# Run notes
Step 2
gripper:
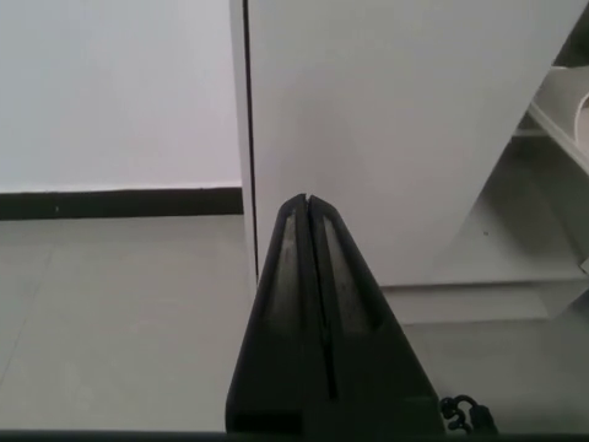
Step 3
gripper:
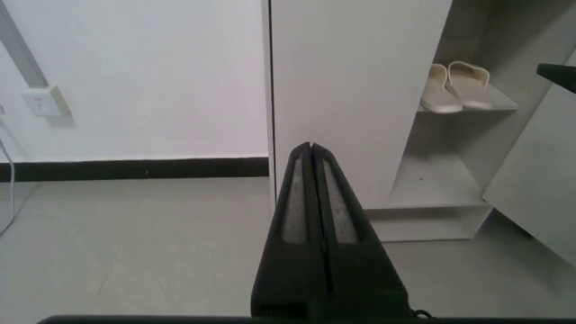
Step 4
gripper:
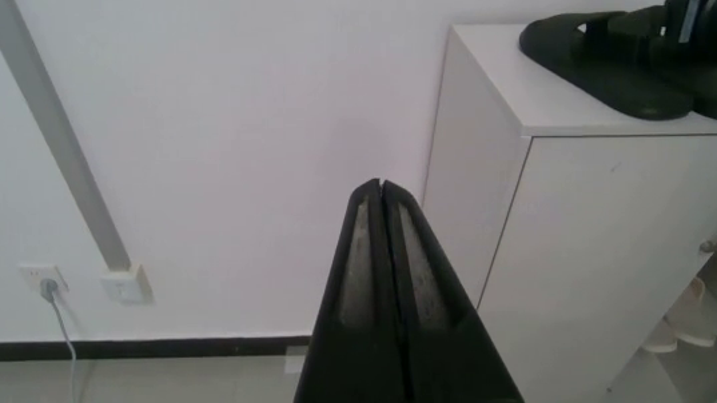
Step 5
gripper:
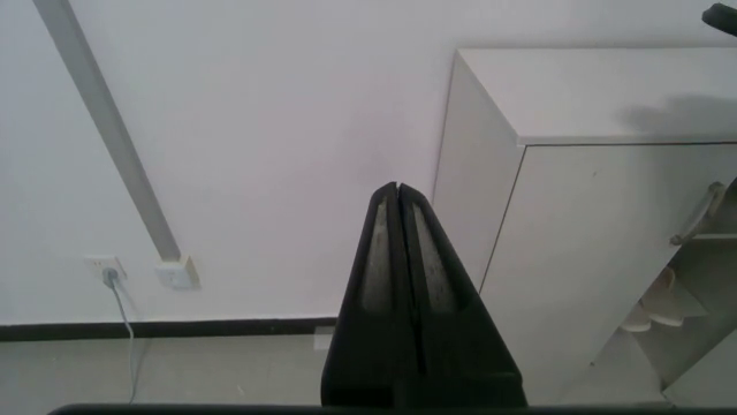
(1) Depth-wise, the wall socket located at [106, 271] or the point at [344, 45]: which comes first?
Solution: The point at [344, 45].
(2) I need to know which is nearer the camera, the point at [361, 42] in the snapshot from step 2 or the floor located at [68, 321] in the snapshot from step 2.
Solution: The point at [361, 42] in the snapshot from step 2.
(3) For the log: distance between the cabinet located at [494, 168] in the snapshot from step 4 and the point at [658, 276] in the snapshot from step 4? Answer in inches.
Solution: Approximately 10.8 inches.
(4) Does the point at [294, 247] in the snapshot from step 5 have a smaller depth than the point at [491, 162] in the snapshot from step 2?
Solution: No.
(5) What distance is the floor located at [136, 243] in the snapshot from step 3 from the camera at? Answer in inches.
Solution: Approximately 30.9 inches.
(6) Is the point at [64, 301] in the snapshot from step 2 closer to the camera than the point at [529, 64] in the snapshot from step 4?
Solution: No.
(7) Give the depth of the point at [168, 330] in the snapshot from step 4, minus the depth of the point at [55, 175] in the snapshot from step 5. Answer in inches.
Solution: 10.0 inches.
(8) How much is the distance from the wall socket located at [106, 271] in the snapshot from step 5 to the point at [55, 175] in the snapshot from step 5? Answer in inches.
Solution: Approximately 10.3 inches.
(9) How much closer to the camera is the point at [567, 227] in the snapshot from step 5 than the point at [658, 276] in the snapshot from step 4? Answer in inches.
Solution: 2.9 inches.
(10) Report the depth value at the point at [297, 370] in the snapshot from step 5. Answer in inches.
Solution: Approximately 39.7 inches.
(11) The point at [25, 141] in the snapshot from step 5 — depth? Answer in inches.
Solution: Approximately 27.0 inches.
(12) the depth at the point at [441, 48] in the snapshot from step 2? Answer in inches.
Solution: Approximately 13.3 inches.
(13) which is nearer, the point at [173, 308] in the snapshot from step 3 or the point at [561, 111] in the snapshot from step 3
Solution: The point at [561, 111] in the snapshot from step 3.
